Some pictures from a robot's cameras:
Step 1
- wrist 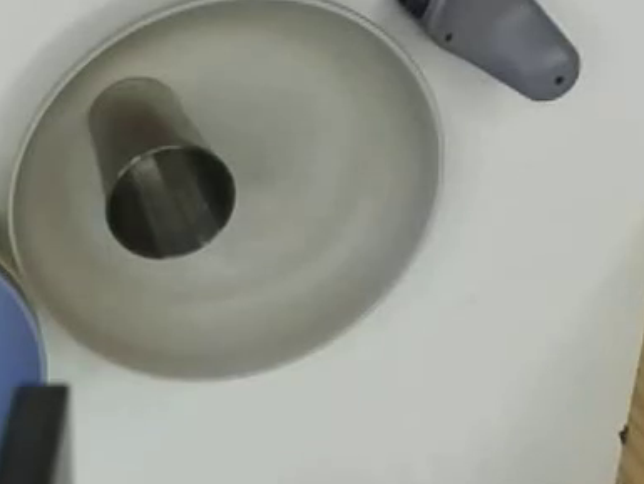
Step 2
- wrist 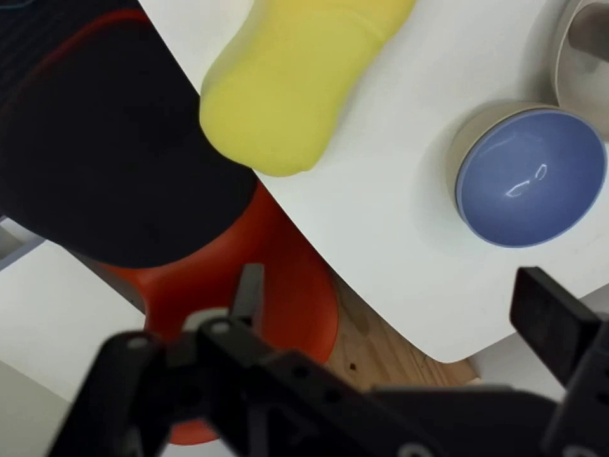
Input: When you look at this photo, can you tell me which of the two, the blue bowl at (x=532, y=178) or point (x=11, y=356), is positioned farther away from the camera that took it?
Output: point (x=11, y=356)
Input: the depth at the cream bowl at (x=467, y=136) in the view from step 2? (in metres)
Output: about 0.492 m
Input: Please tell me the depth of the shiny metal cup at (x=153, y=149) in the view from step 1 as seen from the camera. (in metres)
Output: about 0.526 m
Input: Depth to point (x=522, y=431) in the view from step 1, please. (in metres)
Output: about 0.827 m
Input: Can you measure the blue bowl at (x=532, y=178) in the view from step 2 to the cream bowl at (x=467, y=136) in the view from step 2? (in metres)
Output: about 0.103 m
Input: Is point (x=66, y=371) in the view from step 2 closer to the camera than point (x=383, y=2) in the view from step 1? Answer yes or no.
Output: no
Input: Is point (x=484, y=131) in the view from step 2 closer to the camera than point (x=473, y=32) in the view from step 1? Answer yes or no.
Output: yes
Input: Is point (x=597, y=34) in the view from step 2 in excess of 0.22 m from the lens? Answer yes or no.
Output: yes
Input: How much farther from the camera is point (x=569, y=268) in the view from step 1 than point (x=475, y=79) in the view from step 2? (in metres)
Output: 0.253 m
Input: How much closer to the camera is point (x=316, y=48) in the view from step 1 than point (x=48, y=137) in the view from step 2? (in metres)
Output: 0.149 m
